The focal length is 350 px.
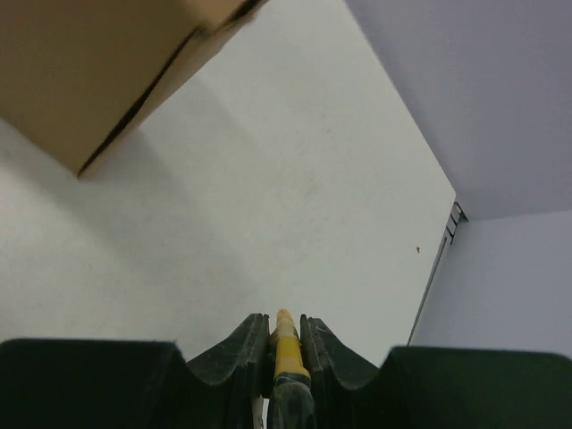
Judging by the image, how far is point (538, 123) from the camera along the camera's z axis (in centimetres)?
46.7

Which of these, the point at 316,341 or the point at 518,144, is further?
the point at 518,144

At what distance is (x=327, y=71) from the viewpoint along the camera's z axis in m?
0.409

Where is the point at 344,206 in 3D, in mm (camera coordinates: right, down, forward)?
(67, -8, 394)

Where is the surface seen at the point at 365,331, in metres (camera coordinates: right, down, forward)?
(0.090, 0.130, 0.388)

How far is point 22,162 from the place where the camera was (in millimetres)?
207

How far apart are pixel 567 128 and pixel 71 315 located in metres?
0.580

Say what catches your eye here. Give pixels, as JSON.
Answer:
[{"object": "small yellow utility knife", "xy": [286, 344]}]

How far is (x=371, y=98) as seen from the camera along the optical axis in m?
0.462

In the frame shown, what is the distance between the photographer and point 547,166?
500 mm

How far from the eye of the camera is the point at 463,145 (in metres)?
0.547

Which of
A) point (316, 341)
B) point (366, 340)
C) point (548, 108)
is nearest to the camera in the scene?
point (316, 341)

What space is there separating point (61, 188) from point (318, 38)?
0.322 metres

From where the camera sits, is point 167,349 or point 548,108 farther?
point 548,108

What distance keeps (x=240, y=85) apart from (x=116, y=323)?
0.224 meters

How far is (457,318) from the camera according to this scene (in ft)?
1.574

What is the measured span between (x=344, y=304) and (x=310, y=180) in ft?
0.445

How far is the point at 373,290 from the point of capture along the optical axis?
406 millimetres
